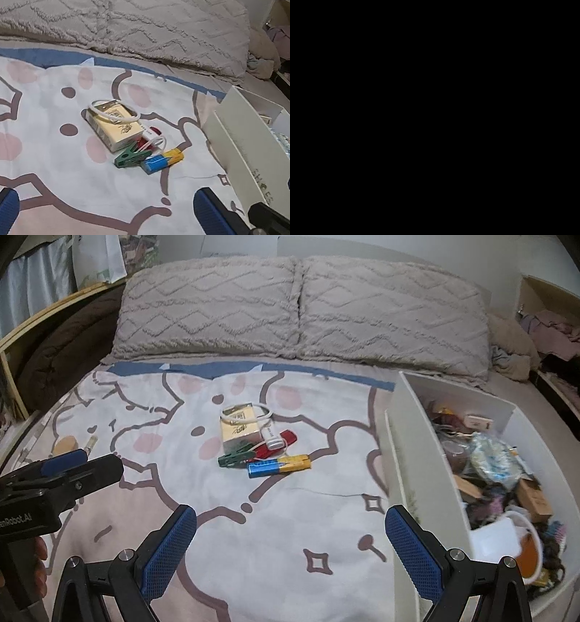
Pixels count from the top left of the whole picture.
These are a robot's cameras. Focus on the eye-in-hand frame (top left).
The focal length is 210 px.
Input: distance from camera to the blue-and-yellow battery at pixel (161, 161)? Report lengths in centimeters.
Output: 29 cm
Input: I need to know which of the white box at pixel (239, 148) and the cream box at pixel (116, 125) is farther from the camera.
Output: The white box
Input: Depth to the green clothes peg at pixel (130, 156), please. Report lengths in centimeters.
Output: 27 cm
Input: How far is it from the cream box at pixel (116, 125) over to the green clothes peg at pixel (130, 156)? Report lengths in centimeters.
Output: 5 cm
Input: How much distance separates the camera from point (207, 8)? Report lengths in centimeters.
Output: 71 cm
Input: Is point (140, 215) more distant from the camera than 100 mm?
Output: Yes
